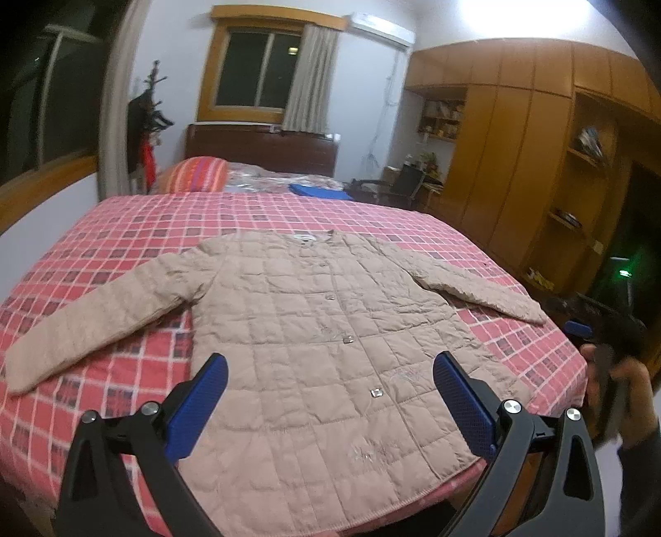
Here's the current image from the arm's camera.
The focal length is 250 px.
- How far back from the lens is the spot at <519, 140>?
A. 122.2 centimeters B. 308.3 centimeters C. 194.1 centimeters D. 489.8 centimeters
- A. 122.2 centimeters
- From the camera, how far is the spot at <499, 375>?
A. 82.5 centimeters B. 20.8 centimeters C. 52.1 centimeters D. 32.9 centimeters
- D. 32.9 centimeters
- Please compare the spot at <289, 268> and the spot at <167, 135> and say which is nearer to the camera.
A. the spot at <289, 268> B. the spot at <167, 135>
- A. the spot at <289, 268>
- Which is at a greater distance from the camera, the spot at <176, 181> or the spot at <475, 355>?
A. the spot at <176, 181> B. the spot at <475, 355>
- A. the spot at <176, 181>
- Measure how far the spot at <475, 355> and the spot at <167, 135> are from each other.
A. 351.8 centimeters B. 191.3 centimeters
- A. 351.8 centimeters
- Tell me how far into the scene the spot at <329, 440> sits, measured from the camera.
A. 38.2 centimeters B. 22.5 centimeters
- B. 22.5 centimeters
